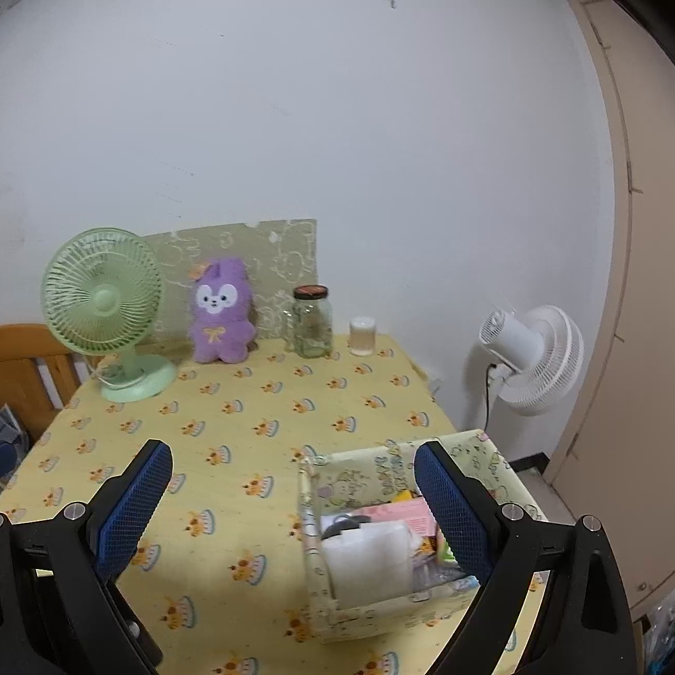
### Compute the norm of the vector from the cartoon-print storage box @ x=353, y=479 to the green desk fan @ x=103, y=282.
They're about 44.1 centimeters apart.

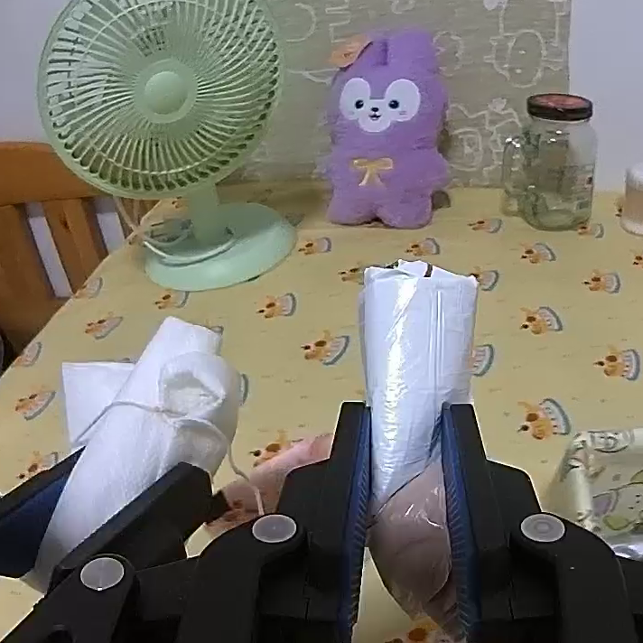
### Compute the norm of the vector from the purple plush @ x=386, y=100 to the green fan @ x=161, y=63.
They're about 26.4 centimeters apart.

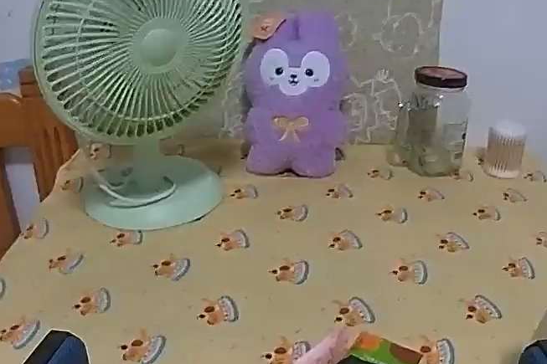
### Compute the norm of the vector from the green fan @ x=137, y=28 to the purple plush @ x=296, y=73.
They're about 27.1 centimeters apart.

